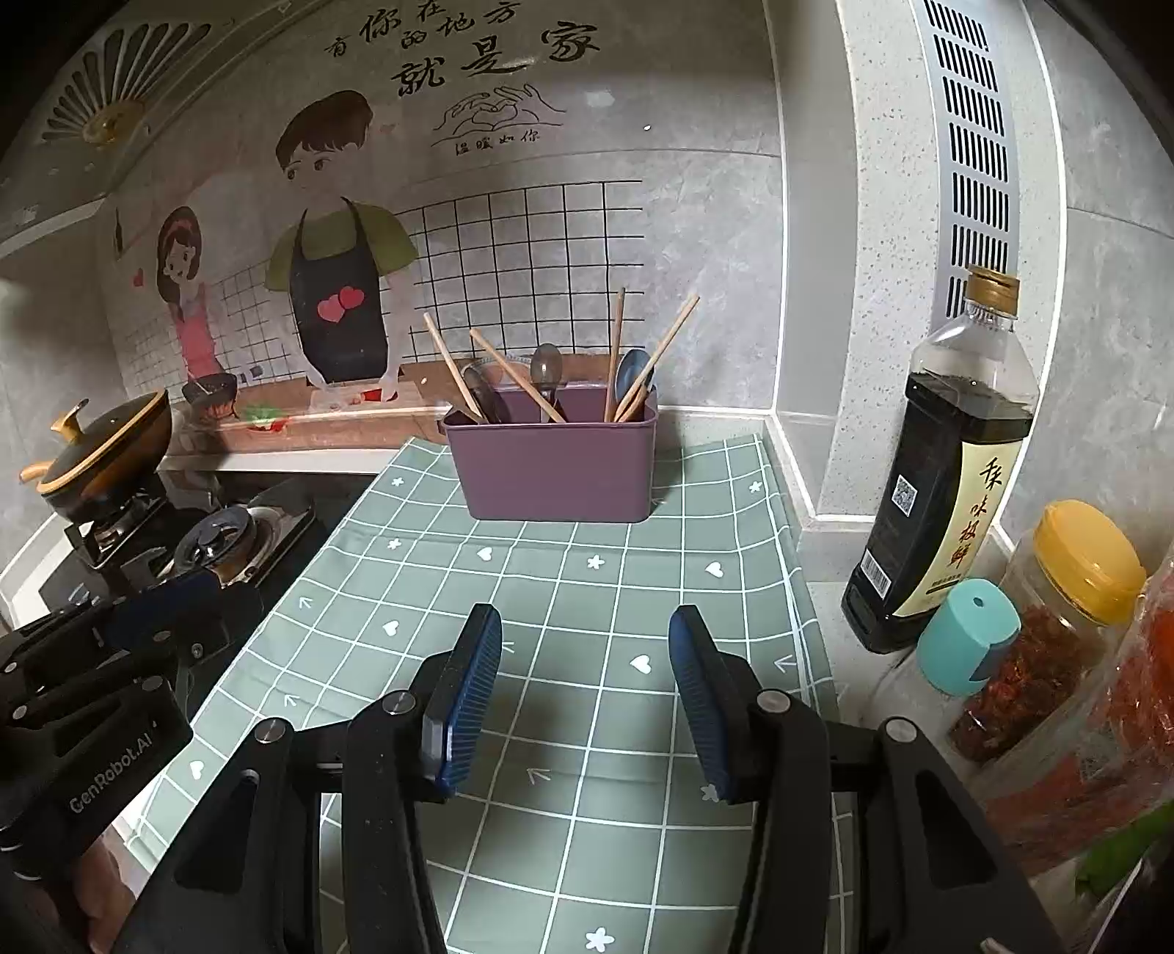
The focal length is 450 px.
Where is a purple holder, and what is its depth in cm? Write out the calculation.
Location: (585, 468)
Edges: (452, 453), (653, 453)
Span in pixels = 653 - 452 = 201 px
Real span ~ 18.1 cm
Depth = focal length * real span / span in pixels = 450 * 18.1 / 201 = 40.5 cm
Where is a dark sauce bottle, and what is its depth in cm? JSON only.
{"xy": [955, 452], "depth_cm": 18.0}
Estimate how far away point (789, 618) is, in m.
0.30
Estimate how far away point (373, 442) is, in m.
0.59
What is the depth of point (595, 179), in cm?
37.3
